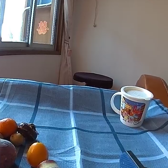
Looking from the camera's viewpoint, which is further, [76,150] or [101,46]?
[101,46]

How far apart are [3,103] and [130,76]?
225.9 centimetres

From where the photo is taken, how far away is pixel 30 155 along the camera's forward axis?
0.191 m

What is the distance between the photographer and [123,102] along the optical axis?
399 mm

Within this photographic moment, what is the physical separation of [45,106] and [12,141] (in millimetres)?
195

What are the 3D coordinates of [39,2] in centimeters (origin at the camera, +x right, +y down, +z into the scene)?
(-59.9, -125.6, 189.2)

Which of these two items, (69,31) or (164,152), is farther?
(69,31)

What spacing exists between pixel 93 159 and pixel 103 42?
242.0 cm

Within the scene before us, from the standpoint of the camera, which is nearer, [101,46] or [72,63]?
[101,46]

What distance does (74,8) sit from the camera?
98.30 inches

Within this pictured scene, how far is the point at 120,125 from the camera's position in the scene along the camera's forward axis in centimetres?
39.8

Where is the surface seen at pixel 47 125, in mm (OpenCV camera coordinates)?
(-86, 98, 334)

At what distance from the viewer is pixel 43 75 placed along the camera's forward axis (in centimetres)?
217.4

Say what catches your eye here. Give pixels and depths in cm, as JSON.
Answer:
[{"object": "blue plaid tablecloth", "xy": [81, 116], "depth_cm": 41.0}, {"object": "white cartoon-printed lidded mug", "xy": [132, 105], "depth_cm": 37.9}, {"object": "dull reddish pomegranate", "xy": [2, 152], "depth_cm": 16.4}, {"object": "round orange tangerine", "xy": [6, 127], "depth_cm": 24.0}]

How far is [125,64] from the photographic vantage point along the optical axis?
2.402 m

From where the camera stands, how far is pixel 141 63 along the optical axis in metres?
2.294

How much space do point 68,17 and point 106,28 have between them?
663mm

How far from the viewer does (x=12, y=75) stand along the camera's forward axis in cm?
159.1
